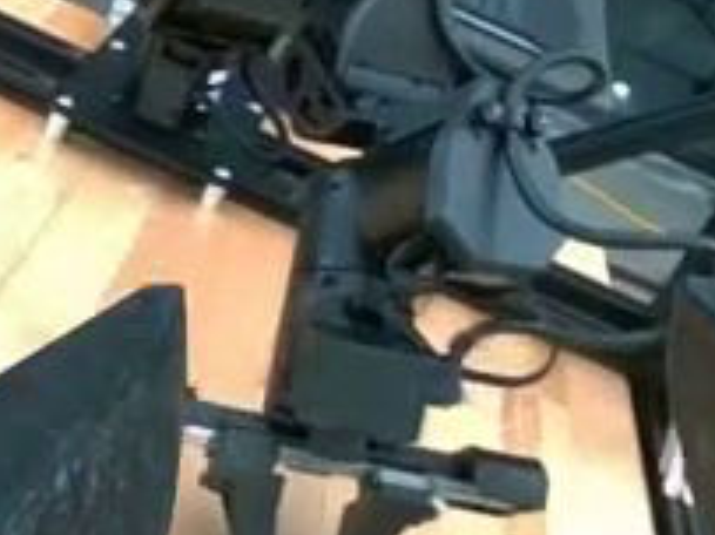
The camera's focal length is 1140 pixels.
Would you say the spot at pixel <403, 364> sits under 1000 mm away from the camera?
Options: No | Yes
Yes

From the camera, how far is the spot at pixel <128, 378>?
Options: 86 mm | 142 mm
86 mm

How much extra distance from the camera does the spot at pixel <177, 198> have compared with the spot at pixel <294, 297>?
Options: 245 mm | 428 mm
245 mm

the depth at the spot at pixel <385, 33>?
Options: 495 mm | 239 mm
495 mm

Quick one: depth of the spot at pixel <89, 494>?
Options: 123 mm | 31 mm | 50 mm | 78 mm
78 mm

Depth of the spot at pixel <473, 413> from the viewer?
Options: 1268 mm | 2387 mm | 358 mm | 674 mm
674 mm

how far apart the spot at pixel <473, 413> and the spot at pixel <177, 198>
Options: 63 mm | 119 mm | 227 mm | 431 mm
227 mm

